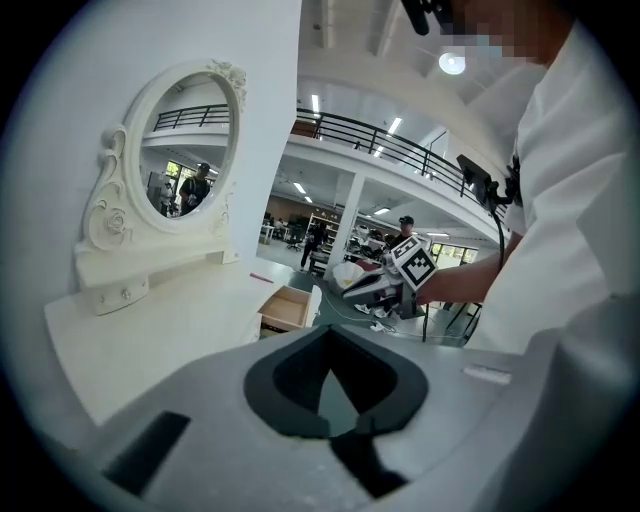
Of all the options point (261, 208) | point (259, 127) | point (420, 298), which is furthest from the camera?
point (261, 208)

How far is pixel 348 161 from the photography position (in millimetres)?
2992

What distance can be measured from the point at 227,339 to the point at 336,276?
275.8 centimetres

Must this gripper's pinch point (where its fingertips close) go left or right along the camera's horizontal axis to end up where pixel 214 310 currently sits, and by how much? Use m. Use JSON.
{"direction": "left", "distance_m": 0.337}

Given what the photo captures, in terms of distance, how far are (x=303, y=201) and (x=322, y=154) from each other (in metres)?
2.760

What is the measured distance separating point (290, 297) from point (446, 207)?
4283mm

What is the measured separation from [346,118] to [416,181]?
2.264m

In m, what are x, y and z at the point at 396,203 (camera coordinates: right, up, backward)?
(2.121, 1.506, -4.013)

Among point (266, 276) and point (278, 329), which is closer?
point (278, 329)

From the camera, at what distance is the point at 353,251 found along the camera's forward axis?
3.544 m

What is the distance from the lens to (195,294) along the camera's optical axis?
1.323 feet

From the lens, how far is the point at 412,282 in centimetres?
24.9

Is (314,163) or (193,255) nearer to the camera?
(193,255)

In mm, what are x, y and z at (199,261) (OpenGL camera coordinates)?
(-591, -30, -603)

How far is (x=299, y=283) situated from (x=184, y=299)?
8.490 ft

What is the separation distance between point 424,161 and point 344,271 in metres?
3.405

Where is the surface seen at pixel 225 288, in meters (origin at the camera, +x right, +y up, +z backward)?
(-0.374, -0.127, -0.512)

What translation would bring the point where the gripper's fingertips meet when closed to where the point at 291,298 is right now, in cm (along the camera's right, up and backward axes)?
(-19.1, -19.5, -72.7)

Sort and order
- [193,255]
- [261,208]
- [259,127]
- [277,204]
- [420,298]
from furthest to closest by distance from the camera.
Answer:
[277,204]
[261,208]
[259,127]
[193,255]
[420,298]

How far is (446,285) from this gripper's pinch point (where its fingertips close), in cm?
26.9

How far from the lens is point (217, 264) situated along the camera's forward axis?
2.154 ft

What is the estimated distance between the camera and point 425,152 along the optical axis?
2937 mm

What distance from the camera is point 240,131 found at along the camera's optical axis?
1.964 ft

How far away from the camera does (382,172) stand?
9.867 feet

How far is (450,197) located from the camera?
3.003 metres

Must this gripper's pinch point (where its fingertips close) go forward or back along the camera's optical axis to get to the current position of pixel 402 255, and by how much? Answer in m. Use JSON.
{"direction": "forward", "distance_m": 0.147}

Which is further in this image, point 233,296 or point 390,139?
point 390,139
